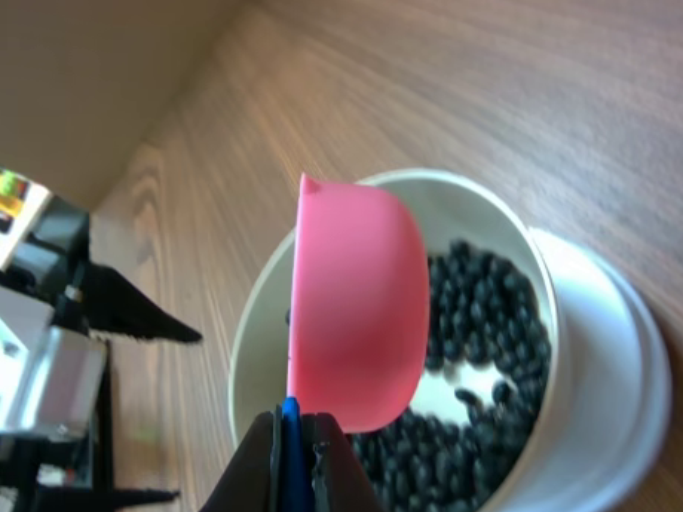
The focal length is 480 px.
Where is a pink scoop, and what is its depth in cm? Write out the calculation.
Location: (360, 266)
Edges: (351, 432), (368, 188)
Size in the image = √((368 - 351)² + (432 - 188)²) = 245 px
Actual size ≈ 6.3 cm
Depth = focal length · actual size / size in the image = 480 · 6.3 / 245 = 12.3 cm
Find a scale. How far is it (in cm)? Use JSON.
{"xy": [608, 441], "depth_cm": 18.6}
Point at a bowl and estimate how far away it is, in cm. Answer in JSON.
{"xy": [459, 211], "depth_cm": 23.0}
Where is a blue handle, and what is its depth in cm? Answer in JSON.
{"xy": [300, 484], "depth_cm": 7.8}
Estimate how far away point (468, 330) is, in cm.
22.8
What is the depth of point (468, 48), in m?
0.374
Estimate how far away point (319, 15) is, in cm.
57.6
